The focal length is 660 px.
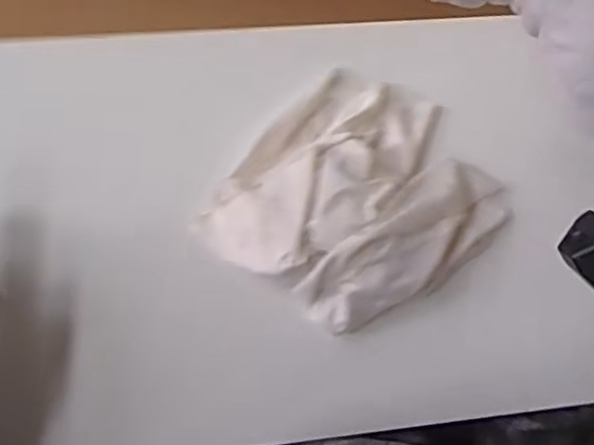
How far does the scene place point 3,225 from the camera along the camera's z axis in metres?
0.450

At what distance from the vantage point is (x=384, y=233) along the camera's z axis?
415 mm

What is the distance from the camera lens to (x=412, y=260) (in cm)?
42.6

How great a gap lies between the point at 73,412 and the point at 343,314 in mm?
186

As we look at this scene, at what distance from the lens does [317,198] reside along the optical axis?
1.379 feet

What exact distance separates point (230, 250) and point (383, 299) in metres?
0.104

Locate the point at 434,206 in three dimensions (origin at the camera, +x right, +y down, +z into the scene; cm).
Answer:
(9.2, -1.1, 42.9)

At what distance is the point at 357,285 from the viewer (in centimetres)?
41.8

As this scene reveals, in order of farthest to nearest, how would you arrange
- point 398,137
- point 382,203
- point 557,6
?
1. point 398,137
2. point 382,203
3. point 557,6

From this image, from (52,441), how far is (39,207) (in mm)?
150

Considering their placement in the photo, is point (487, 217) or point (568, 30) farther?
point (487, 217)

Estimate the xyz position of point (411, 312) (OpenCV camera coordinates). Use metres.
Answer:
(0.081, 0.063, 0.457)

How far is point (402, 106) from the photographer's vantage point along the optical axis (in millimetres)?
459

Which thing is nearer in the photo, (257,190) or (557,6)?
(557,6)

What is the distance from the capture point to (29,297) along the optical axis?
443 mm

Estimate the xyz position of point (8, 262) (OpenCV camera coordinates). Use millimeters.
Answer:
(-185, 26, 446)

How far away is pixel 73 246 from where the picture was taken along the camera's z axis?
447 millimetres

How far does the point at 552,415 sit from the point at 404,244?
172mm

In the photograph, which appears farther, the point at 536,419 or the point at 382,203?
the point at 536,419

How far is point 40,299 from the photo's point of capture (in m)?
0.444

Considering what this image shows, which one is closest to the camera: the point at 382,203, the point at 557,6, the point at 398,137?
the point at 557,6

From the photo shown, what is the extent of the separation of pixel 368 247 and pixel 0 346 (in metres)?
0.240
